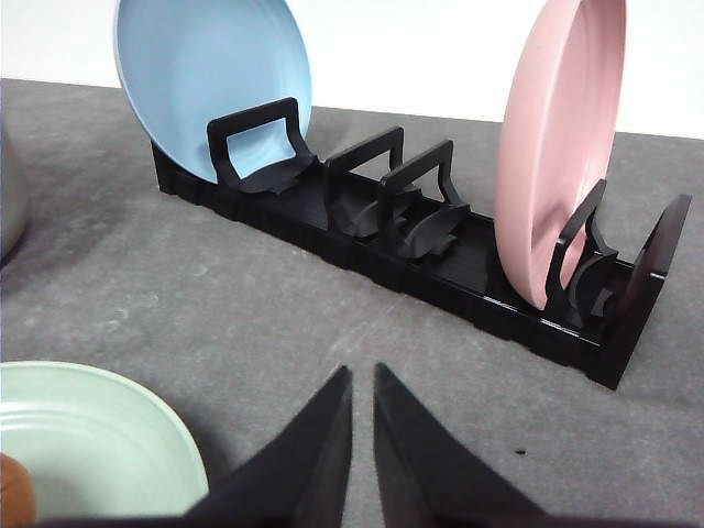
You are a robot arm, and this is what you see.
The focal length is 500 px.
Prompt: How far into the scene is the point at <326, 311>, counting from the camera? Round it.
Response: 13 inches

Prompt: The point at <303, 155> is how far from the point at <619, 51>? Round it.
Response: 11 inches

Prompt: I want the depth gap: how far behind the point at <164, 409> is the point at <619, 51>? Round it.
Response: 4 inches

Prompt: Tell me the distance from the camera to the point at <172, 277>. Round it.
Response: 14 inches

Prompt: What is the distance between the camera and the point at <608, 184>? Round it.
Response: 21 inches

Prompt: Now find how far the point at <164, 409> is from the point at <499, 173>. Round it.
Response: 8 inches

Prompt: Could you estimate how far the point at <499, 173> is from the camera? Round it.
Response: 10 inches

